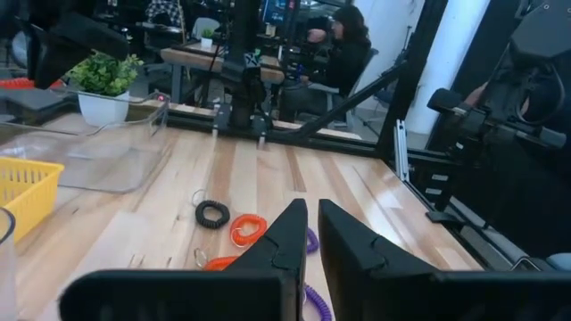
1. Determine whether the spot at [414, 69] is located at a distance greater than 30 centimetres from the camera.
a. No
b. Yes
b
